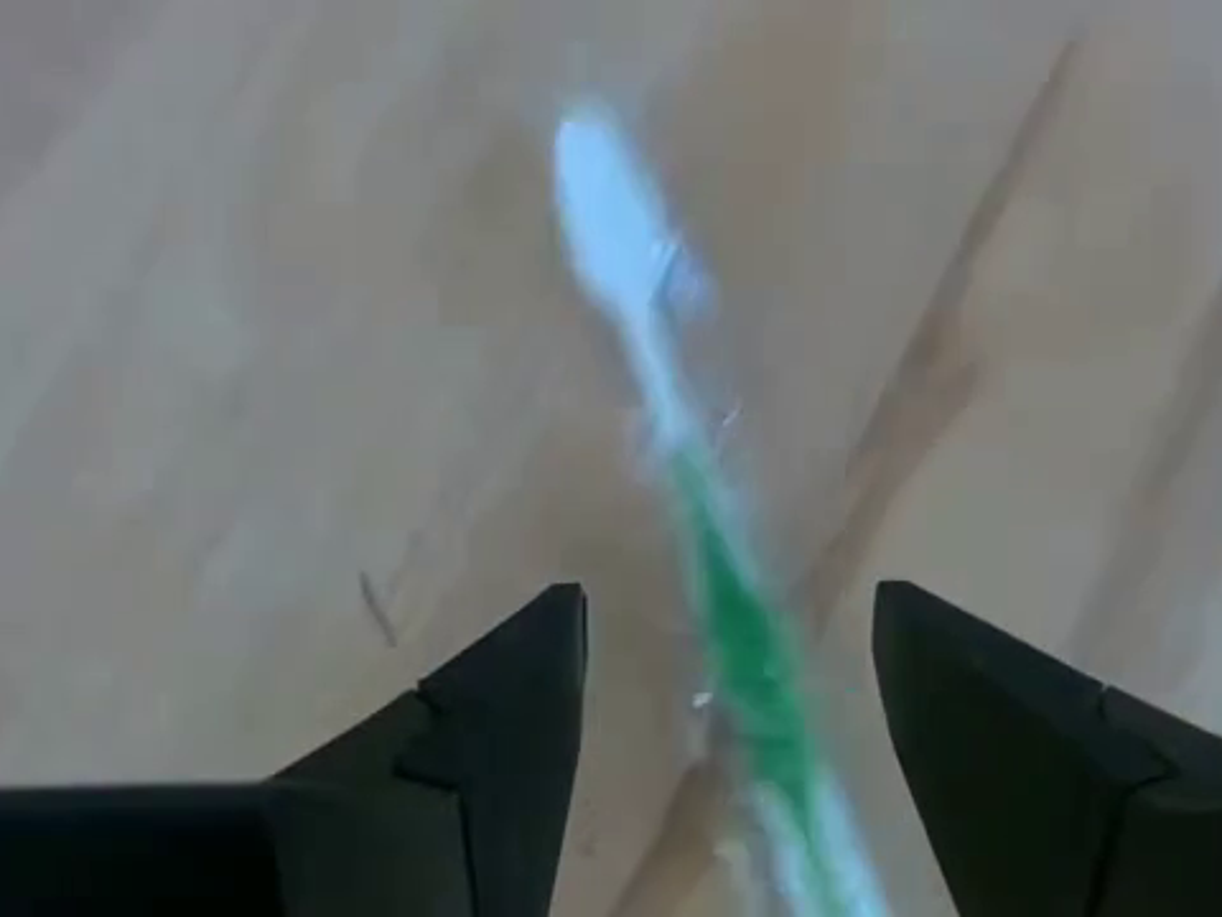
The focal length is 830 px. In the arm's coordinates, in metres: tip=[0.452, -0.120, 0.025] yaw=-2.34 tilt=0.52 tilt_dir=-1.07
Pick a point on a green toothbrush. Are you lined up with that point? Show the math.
Green toothbrush: pixel (716, 599)
Going straight down, the gripper lands at: (683, 607)
Error right in the image ≈ 0.006 m
Error up in the image ≈ 0.001 m
Image right, in the arm's axes = (cos(yaw), sin(yaw)) = (cos(-2.34), sin(-2.34)) = (-0.696, -0.718)
Image up, in the arm's axes = (-sin(yaw), cos(yaw)) = (0.718, -0.696)
Move = error right × image right + error up × image up = 0.006 × (-0.696, -0.718) + 0.001 × (0.718, -0.696) = (-0.003, -0.005) m
Target = tip + move = (0.452, -0.120) + (-0.003, -0.005) = (0.449, -0.125) m
Length of the move = √((-0.003)² + (-0.005)²) = 0.006 m
Lined up (within 0.02 m)? 0.006 < 0.02, so yes
